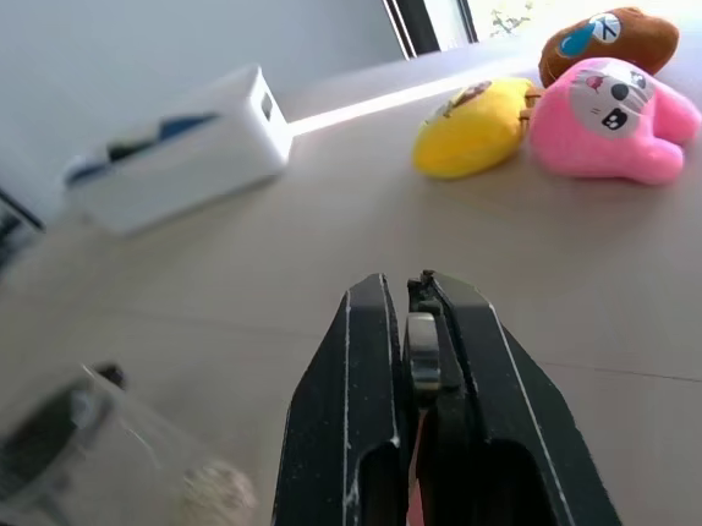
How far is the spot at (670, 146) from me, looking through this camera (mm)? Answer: About 273mm
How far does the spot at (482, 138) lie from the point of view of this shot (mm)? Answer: About 353mm
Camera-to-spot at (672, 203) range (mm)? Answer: About 267mm
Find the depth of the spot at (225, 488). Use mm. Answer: About 248mm
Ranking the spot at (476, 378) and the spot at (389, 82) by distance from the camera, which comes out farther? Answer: The spot at (389, 82)
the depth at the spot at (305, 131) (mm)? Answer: About 589mm
